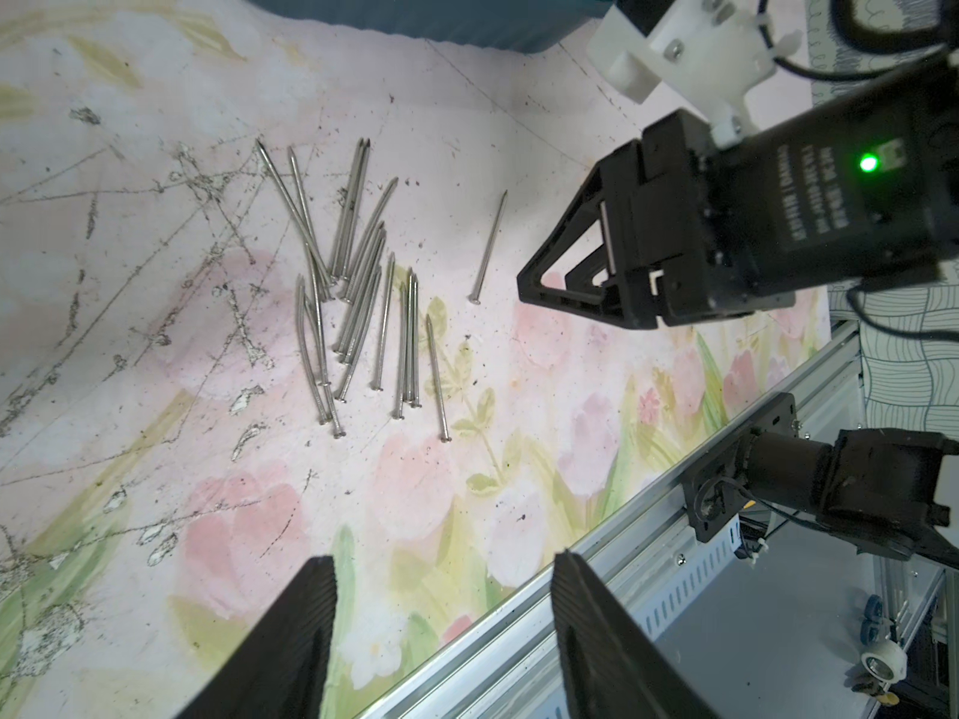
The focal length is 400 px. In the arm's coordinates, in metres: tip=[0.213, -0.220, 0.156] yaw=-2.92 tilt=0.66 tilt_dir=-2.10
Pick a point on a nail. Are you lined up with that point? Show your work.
Nail: pixel (477, 288)
Spot straight below the gripper: (322, 448)
Gap right in the picture ≈ 0.098 m
Gap up in the picture ≈ 0.088 m
Picture right, in the arm's axes = (cos(yaw), sin(yaw)) = (cos(-2.92), sin(-2.92)) = (-0.976, -0.220)
Picture up, in the arm's axes = (-sin(yaw), cos(yaw)) = (0.220, -0.976)
Move = gap right × picture right + gap up × picture up = 0.098 × (-0.976, -0.220) + 0.088 × (0.220, -0.976) = (-0.076, -0.107) m
Target = tip + move = (0.213, -0.220) + (-0.076, -0.107) = (0.137, -0.327) m
Distance to move = √((-0.076)² + (-0.107)²) = 0.131 m
Lined up (within 0.02 m)? 0.131 ≥ 0.02, so no
